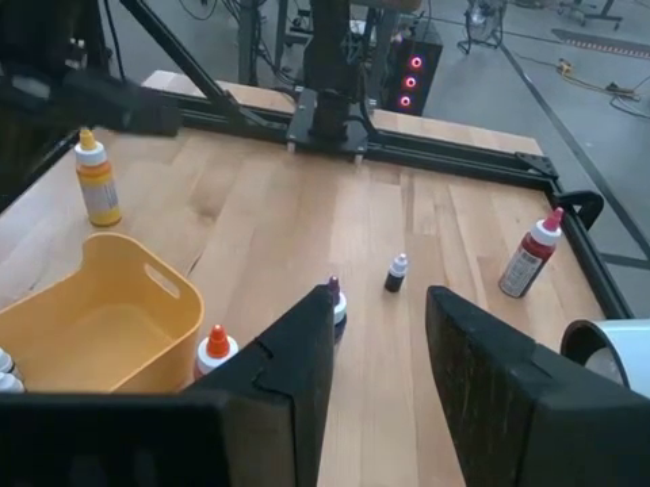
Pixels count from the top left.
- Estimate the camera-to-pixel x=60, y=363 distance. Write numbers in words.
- thirty-seven centimetres
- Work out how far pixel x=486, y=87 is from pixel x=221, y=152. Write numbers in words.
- three hundred thirty-eight centimetres
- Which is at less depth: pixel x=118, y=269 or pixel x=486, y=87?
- pixel x=118, y=269
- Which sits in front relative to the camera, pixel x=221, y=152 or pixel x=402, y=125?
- pixel x=221, y=152
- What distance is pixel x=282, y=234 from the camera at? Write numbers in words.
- fifty-four centimetres
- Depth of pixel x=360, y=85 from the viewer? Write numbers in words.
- sixty-three centimetres
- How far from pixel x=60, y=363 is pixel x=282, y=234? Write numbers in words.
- twenty-seven centimetres
